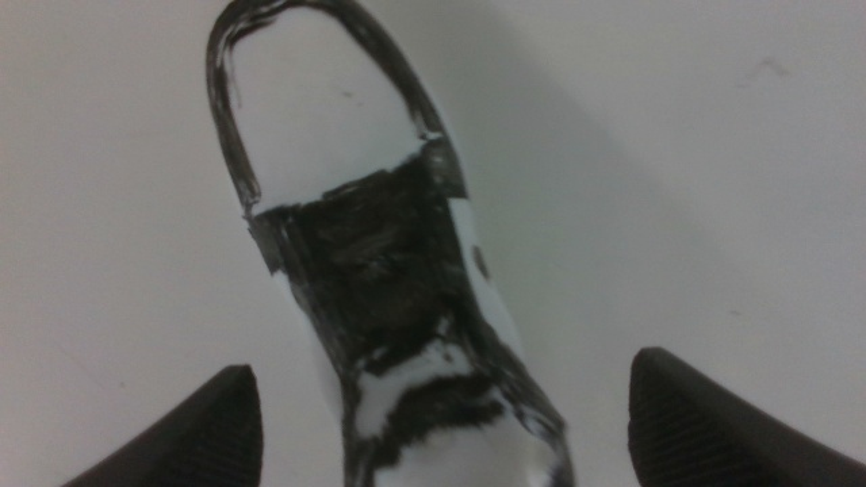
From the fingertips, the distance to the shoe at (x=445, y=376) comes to 0.2 in.
